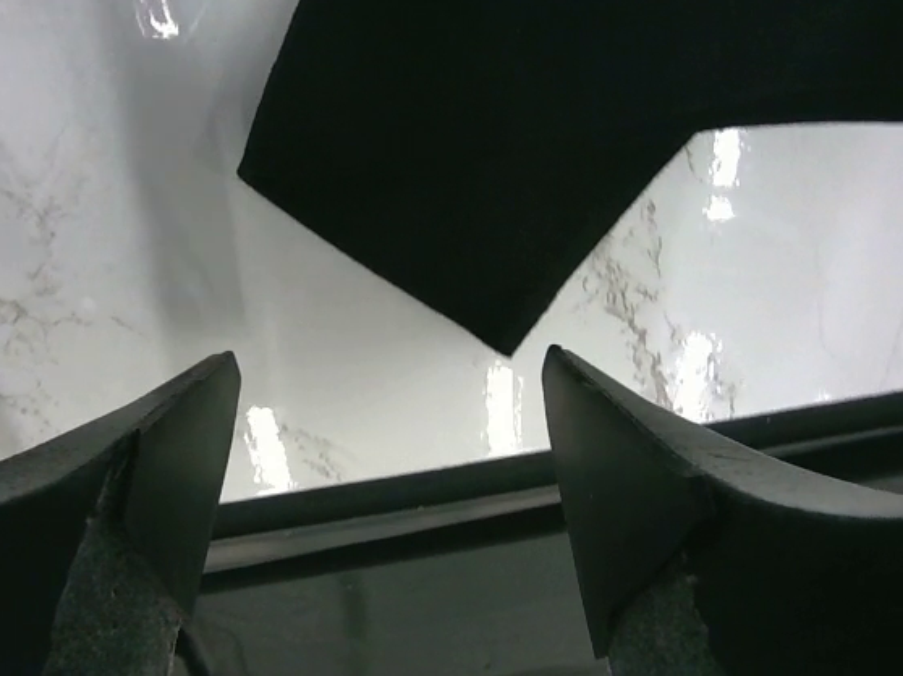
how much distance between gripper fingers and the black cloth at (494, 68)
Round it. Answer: 7 centimetres
